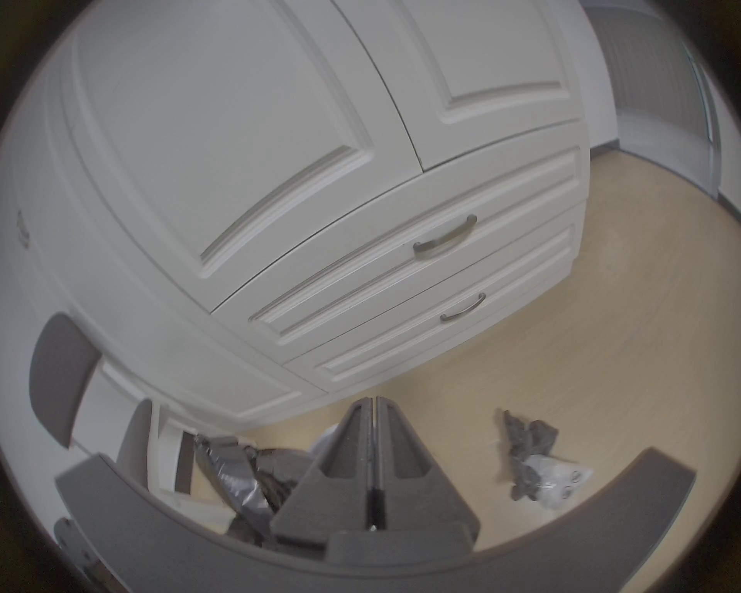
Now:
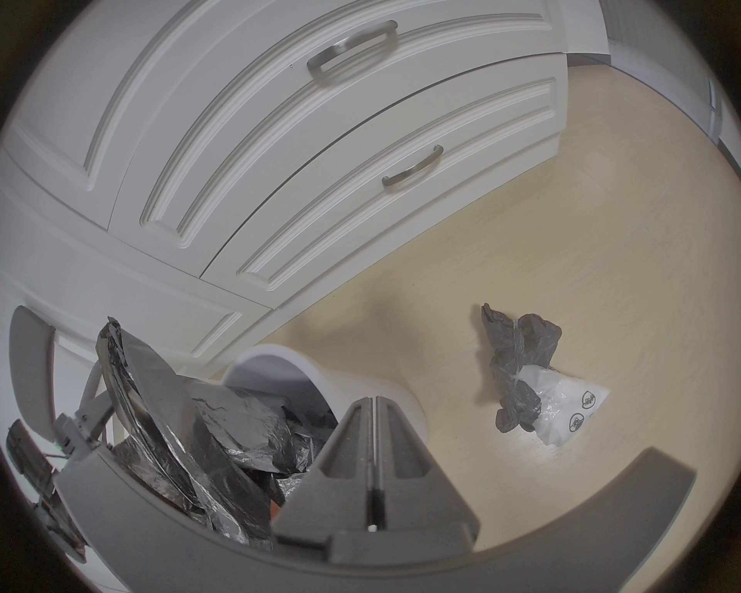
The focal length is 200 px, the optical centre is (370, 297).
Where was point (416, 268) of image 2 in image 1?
[453, 375]
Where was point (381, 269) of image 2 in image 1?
[425, 372]
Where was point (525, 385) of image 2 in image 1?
[531, 469]
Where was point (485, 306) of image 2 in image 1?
[506, 412]
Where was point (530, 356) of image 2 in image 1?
[535, 449]
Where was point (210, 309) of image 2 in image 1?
[276, 386]
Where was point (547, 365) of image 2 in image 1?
[547, 454]
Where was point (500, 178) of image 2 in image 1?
[523, 302]
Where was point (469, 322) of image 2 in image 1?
[493, 421]
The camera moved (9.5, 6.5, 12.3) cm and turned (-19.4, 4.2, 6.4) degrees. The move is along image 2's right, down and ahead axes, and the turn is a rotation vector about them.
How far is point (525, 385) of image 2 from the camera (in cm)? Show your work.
Same point in image 1: (531, 469)
Lens distortion: too large to triangulate
Depth ≈ 18.8 cm
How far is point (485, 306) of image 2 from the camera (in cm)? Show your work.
Same point in image 1: (506, 412)
Lens distortion: too large to triangulate
Depth ≈ 26.7 cm
